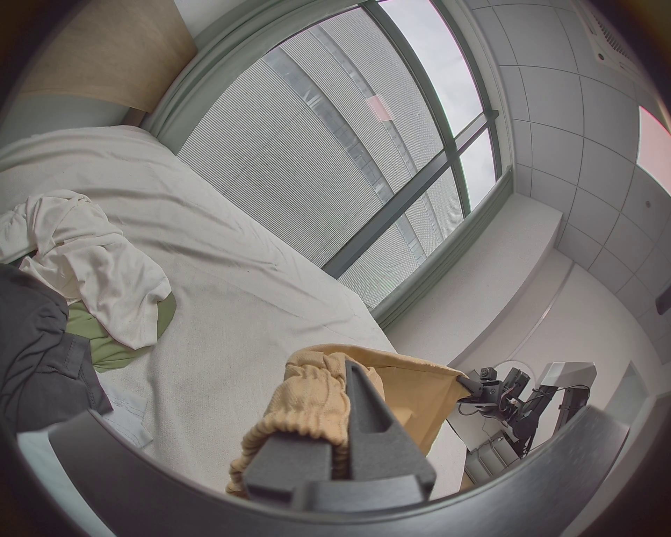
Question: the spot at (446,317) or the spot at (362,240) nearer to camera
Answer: The spot at (362,240)

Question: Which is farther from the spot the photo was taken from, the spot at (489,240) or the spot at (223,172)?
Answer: The spot at (489,240)

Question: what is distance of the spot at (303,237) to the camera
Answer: About 1.3 m

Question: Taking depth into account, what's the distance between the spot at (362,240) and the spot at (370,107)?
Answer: About 1.0 m

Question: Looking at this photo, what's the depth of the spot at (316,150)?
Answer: About 1.0 m

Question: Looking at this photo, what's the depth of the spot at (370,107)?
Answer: About 1.0 m

